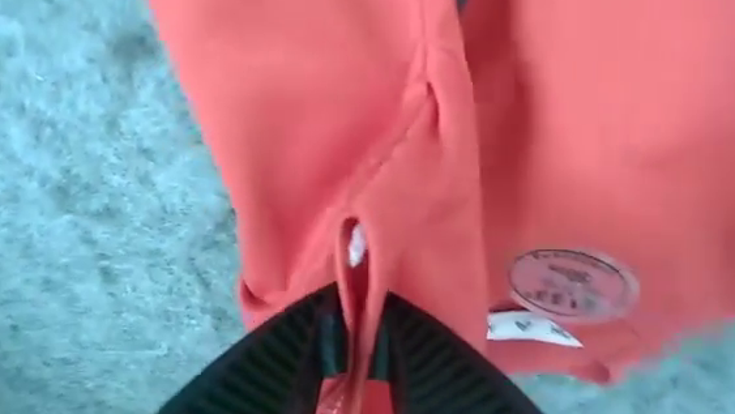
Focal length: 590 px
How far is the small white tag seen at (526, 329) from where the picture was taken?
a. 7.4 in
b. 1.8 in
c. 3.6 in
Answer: a
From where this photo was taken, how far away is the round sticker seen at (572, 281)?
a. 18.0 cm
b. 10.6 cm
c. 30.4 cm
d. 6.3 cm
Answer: a
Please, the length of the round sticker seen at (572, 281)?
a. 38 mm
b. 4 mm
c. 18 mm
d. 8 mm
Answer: a
